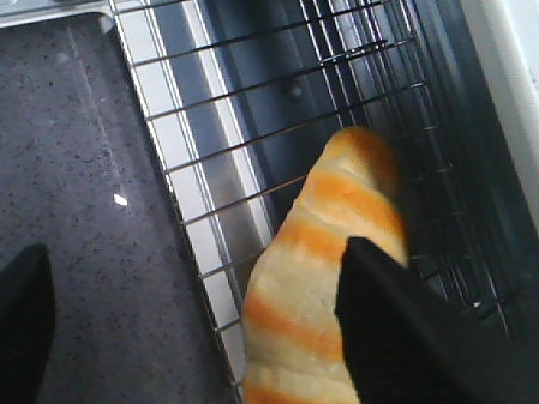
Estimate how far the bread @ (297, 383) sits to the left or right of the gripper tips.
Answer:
It comes to 35 mm right.
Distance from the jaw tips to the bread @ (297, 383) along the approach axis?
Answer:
71 mm or so.
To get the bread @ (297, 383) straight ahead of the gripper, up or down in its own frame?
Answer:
It's down.
